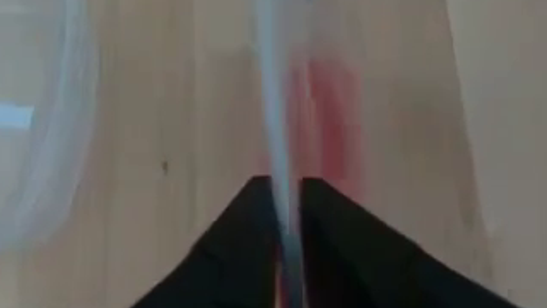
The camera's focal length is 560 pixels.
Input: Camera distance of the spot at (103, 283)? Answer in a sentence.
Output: I'd say 26.4 cm.
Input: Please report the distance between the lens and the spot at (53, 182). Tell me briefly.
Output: 27.9 cm, roughly.
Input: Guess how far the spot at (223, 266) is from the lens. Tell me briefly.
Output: 7.1 cm, roughly.
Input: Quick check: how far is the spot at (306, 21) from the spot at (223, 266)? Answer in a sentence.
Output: My estimate is 23.2 cm.
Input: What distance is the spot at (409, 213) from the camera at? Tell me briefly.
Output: 25.8 cm.
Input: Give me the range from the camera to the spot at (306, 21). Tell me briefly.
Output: About 28.6 cm.
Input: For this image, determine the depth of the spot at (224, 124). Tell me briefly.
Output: Around 27.7 cm.
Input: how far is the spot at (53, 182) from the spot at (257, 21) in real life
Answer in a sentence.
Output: It comes to 13.4 cm.
